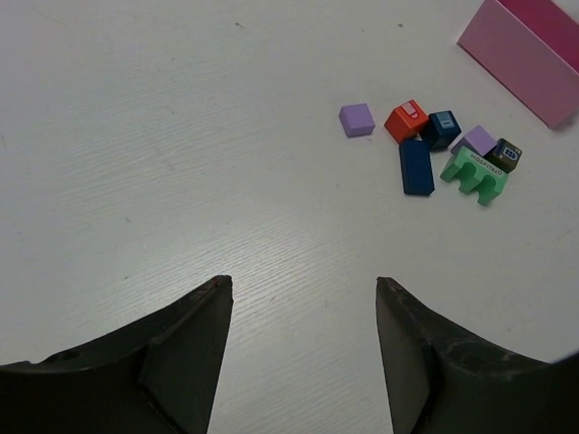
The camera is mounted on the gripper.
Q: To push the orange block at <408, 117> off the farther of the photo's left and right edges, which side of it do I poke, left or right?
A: Right.
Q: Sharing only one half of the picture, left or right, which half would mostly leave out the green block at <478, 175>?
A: Left.
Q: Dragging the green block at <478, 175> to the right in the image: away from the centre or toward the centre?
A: Away from the centre.
